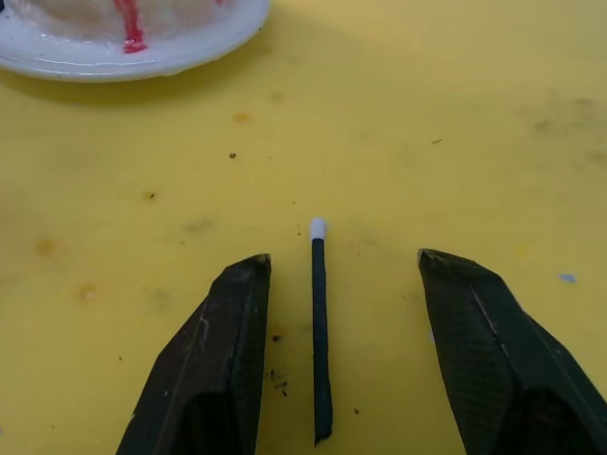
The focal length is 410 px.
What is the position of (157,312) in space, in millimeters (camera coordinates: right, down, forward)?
(-36, 21, 101)

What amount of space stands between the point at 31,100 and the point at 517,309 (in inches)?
6.49

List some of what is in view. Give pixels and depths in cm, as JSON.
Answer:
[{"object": "match", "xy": [319, 329], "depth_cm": 9.9}]

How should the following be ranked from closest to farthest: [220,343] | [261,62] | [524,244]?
1. [220,343]
2. [524,244]
3. [261,62]

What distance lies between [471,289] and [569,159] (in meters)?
0.107

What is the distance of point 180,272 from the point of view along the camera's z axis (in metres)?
0.108

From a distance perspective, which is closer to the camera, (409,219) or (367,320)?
(367,320)

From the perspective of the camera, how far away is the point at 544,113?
0.544 feet

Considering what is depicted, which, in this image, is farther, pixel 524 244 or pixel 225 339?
pixel 524 244

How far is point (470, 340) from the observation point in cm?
7.2

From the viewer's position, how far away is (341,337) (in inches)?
3.97

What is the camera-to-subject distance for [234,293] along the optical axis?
7.8cm

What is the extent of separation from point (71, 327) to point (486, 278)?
9.4 cm

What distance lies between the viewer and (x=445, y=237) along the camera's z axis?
12.2cm

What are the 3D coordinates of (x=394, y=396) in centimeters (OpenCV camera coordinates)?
(2.1, 3.9, 9.3)

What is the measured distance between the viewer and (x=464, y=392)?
0.074m

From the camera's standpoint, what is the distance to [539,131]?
0.158m

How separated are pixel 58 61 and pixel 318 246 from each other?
0.108 m
